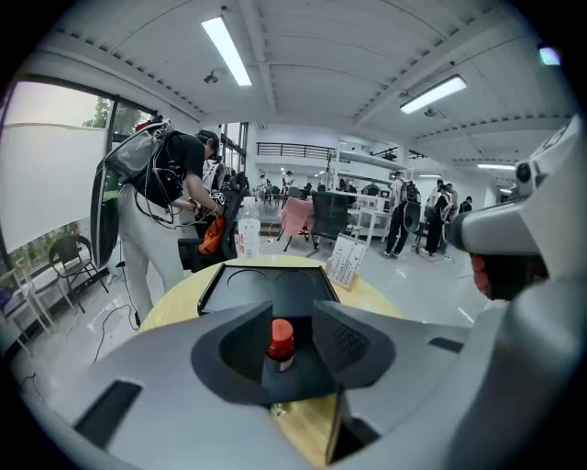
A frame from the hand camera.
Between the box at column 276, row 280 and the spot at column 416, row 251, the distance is 3.87 m.
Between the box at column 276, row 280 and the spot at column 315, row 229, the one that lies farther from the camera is the spot at column 315, row 229.
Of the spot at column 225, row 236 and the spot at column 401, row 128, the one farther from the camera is the spot at column 401, row 128.
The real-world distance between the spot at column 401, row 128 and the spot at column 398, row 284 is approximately 3.67 m.
